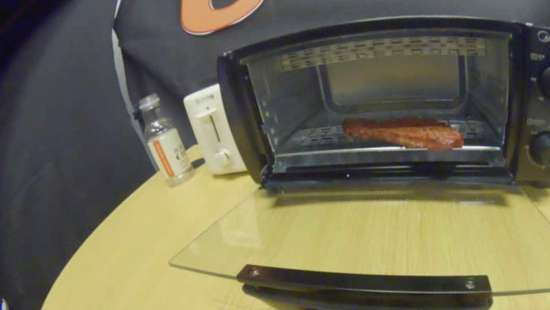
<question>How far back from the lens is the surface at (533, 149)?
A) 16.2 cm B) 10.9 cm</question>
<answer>A</answer>
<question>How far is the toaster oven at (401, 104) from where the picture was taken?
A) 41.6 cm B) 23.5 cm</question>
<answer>A</answer>
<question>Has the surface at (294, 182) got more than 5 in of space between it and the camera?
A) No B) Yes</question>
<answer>B</answer>
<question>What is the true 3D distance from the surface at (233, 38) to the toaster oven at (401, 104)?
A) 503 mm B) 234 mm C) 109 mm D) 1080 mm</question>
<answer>A</answer>
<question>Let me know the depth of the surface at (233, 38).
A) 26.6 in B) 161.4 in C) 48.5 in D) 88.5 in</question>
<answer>A</answer>
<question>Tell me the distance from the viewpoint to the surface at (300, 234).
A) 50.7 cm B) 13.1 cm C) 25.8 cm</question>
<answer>C</answer>
